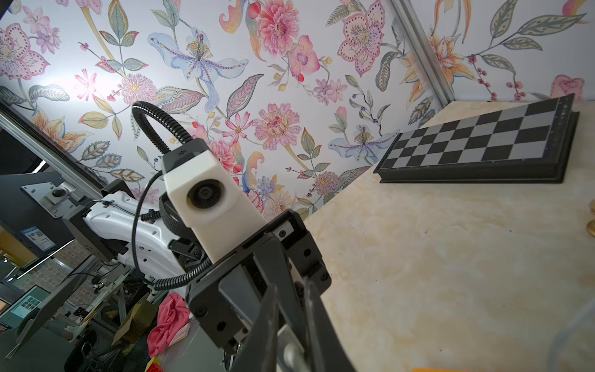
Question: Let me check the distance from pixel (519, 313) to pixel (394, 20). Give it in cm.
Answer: It comes to 67.4 cm.

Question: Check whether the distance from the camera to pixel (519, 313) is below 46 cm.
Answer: yes

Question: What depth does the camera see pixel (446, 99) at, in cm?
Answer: Roughly 65.0 cm from the viewpoint.

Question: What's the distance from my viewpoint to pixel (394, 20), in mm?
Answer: Around 599 mm.

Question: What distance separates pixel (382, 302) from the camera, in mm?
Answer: I'd estimate 350 mm.

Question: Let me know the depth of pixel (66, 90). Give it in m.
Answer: Its depth is about 0.590 m.

